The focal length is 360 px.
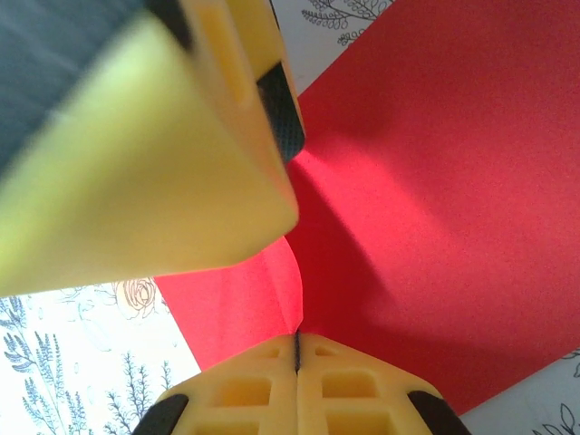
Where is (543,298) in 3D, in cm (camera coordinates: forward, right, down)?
(8.2, 5.9, 1.9)

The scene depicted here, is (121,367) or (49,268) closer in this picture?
(49,268)

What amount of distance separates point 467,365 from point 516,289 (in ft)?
0.07

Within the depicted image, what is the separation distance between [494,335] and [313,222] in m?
0.06

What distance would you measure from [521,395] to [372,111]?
0.08 meters

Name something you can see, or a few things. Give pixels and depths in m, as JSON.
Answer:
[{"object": "sheet", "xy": [434, 199], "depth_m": 0.094}]

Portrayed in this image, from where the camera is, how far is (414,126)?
0.324 feet

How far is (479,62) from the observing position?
0.305 ft

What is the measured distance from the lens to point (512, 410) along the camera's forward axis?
8.2 cm

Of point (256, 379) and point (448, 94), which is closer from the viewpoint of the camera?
point (256, 379)

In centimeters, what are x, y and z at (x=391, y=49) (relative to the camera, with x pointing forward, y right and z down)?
(10.4, 2.9, -5.0)

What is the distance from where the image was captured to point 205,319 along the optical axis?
0.12 m

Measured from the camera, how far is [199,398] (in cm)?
6.2

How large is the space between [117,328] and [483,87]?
0.496 ft

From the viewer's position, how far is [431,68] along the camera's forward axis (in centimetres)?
9.8

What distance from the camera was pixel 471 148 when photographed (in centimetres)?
9.2

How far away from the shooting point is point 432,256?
0.305 ft
